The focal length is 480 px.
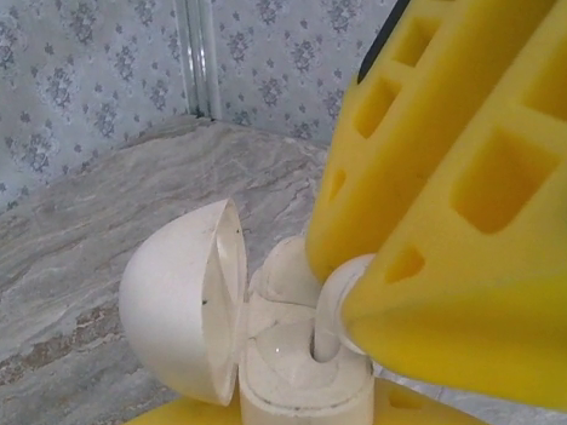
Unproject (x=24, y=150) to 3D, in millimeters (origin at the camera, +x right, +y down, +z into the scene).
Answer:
(-313, -75, 585)

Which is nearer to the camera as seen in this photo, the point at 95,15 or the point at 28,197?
the point at 28,197

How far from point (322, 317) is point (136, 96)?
2.371 feet

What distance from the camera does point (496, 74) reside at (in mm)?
69

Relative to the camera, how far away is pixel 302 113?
0.779m

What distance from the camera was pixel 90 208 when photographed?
0.554 m

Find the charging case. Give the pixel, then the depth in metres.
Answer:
(178, 303), 0.062 metres

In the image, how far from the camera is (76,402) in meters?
0.340

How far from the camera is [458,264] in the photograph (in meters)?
0.047

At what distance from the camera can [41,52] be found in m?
0.577

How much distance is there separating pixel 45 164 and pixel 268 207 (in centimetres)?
29.7

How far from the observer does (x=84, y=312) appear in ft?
1.358

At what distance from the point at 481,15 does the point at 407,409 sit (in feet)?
0.194

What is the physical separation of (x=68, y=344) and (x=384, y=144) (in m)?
0.385

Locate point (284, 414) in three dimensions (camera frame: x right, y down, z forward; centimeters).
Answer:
(0.0, 2.6, 6.1)

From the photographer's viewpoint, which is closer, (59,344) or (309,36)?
(59,344)

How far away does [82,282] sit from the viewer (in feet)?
1.469

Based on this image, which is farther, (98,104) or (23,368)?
(98,104)
